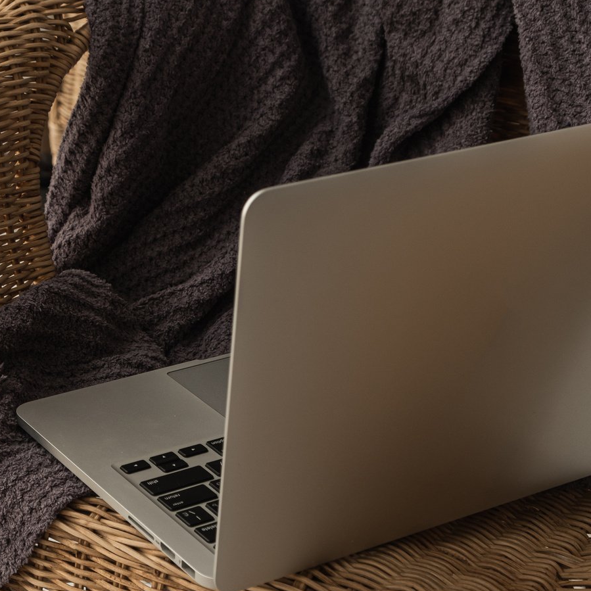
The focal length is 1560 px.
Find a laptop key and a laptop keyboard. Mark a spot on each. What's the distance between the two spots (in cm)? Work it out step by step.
Laptop key: pixel (175, 480), depth ≈ 90.0 cm
Laptop keyboard: pixel (185, 485), depth ≈ 89.8 cm
Gap in the image plane ≈ 0.6 cm
Depth gap = 90.0 - 89.8 = 0.2 cm
Total distance = sqrt(gap in the image plane^2 + depth gap^2) = sqrt(0.6^2 + 0.2^2) = 0.6 cm
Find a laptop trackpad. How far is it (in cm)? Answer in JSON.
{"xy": [206, 382], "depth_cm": 101.9}
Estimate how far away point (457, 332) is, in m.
0.79
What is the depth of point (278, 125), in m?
1.16
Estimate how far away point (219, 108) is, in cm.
116.4
